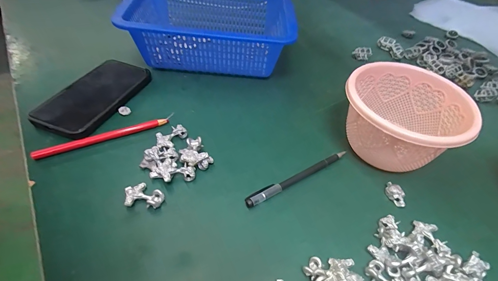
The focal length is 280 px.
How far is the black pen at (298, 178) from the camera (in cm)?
33.7
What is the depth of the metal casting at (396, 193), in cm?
33.1
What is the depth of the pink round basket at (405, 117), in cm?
36.1
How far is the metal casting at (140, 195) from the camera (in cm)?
29.6
